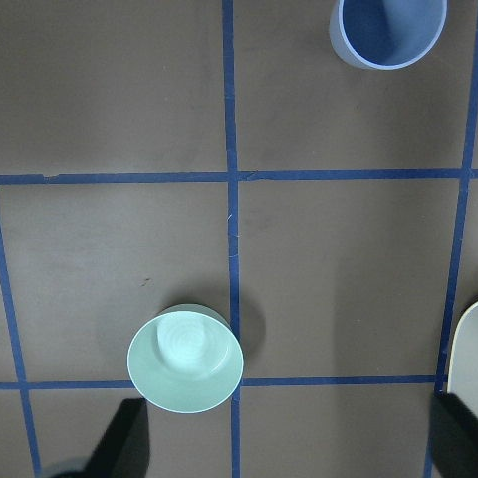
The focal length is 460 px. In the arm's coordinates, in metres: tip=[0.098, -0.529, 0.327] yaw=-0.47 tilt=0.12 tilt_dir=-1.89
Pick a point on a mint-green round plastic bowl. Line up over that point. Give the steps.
Mint-green round plastic bowl: pixel (185, 359)
Spot straight below the gripper: (259, 227)
Error right in the image ≈ -0.087 m
Error up in the image ≈ -0.151 m
Image right, in the arm's axes = (cos(yaw), sin(yaw)) = (cos(-0.47), sin(-0.47)) = (0.892, -0.453)
Image up, in the arm's axes = (-sin(yaw), cos(yaw)) = (0.453, 0.892)
Move = error right × image right + error up × image up = -0.087 × (0.892, -0.453) + (-0.151) × (0.453, 0.892) = (-0.146, -0.095) m
Goal = tip + move = (0.098, -0.529) + (-0.146, -0.095) = (-0.048, -0.624) m
Length of the move = √((-0.146)² + (-0.095)²) = 0.174 m
Lined up already (within 0.02 m)? 0.174 ≥ 0.02, so no
